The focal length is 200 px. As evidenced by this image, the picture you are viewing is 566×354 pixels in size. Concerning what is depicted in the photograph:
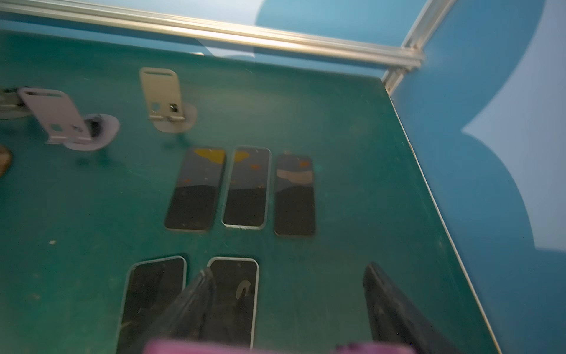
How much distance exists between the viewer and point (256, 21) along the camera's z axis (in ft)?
1.609

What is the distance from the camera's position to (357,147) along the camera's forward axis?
44.5 cm

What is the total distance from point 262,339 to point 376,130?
43.9cm

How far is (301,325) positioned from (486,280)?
1.086ft

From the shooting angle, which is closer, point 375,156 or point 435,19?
point 375,156

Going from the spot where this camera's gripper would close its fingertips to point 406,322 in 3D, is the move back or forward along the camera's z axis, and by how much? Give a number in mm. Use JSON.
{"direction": "back", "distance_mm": 32}

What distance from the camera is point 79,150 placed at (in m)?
0.349

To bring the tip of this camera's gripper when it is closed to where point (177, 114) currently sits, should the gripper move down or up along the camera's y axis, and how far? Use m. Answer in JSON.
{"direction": "up", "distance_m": 0.134}

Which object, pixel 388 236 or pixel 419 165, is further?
pixel 419 165

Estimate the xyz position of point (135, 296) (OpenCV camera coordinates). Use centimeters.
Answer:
(-19.2, 16.3, 25.6)

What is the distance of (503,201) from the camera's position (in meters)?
0.329

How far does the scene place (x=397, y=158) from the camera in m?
0.442

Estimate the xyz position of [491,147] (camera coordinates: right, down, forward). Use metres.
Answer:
(0.368, -0.023, 0.353)

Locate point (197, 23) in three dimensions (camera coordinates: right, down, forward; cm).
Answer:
(-20.5, -30.3, 46.4)

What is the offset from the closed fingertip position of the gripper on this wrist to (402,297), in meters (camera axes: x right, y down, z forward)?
(0.043, -0.005, -0.024)

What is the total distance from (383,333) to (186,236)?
29.7cm

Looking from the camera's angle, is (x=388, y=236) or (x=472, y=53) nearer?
(x=388, y=236)

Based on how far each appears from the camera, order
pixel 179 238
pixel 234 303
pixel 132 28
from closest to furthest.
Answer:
pixel 234 303, pixel 179 238, pixel 132 28

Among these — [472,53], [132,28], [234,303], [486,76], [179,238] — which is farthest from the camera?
[132,28]

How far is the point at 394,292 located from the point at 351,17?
1.887ft

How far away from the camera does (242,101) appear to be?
46.8cm

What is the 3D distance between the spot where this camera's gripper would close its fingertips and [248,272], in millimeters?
225

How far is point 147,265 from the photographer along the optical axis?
10.75 inches

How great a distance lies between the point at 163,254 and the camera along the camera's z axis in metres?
0.287

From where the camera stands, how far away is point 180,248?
294 mm

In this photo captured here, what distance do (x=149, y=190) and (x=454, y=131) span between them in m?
0.601

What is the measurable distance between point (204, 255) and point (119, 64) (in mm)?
482
